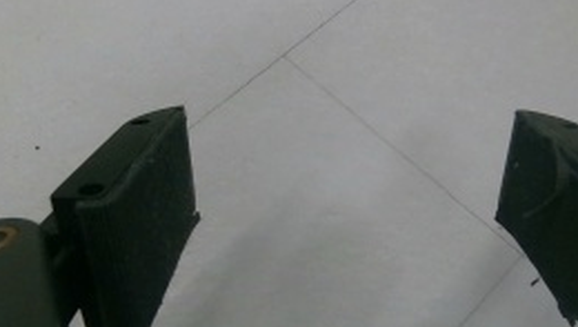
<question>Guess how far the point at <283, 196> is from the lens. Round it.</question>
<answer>5 in</answer>
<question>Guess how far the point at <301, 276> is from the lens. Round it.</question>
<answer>5 in</answer>
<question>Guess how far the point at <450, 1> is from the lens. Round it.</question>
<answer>6 in</answer>
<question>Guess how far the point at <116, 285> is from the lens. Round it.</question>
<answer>3 in</answer>
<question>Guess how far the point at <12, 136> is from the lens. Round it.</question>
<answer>6 in</answer>
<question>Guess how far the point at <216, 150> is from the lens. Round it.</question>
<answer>6 in</answer>
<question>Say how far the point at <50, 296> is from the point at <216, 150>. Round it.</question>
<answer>3 in</answer>
